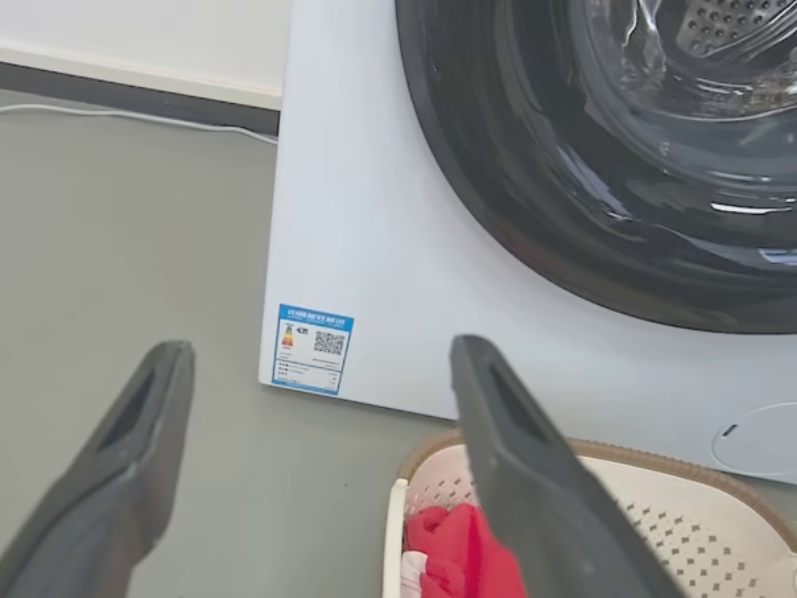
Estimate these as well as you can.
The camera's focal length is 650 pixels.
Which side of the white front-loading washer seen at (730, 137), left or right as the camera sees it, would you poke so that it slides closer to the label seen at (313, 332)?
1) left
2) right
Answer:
2
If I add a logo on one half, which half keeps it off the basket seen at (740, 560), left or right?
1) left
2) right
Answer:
1
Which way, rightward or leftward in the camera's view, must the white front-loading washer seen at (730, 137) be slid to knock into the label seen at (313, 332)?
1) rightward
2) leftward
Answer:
2
